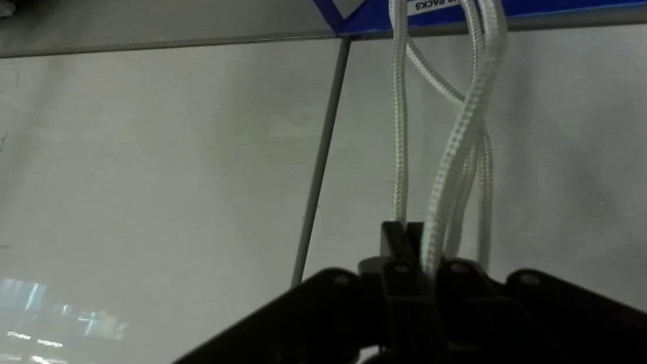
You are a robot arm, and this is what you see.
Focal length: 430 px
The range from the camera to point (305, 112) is 305 millimeters.
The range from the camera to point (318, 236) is 265 millimeters.
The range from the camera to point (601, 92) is 247 millimeters.
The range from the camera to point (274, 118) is 311 millimeters.
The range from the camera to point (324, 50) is 321 millimeters.
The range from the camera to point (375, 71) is 300 millimeters.
